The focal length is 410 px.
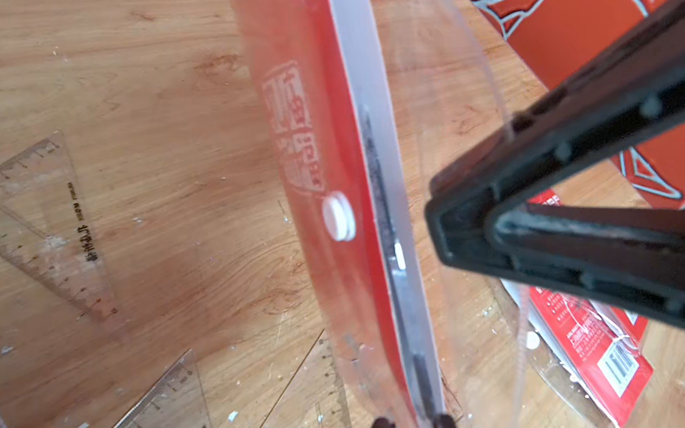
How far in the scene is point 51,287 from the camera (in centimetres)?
25.1

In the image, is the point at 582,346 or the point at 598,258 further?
the point at 582,346

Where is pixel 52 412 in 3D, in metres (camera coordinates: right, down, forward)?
(-0.134, 0.088, 0.224)

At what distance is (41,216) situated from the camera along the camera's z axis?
0.881 feet

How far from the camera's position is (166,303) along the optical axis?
0.260 meters

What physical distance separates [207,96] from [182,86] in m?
0.019

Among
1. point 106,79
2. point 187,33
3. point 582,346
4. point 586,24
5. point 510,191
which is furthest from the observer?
point 586,24

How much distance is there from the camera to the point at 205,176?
1.006ft

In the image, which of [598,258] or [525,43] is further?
[525,43]

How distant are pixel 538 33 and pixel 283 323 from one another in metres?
0.526

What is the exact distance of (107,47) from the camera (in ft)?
1.120

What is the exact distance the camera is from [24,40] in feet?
1.073

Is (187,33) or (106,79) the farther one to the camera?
(187,33)

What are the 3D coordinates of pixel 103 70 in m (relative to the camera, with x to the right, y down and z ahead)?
(-0.170, -0.099, 0.331)

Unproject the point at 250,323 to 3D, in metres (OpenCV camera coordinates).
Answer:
(-0.053, 0.062, 0.264)

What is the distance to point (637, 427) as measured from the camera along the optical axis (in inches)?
11.22

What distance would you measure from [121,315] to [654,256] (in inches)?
10.15

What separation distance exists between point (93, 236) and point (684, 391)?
0.458 meters

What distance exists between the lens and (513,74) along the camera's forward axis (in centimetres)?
48.0

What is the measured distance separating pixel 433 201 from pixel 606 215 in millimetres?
42

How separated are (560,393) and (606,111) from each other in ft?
0.961

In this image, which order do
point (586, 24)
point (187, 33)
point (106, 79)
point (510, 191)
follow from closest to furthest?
point (510, 191) < point (106, 79) < point (187, 33) < point (586, 24)

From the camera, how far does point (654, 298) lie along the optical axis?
7.5cm
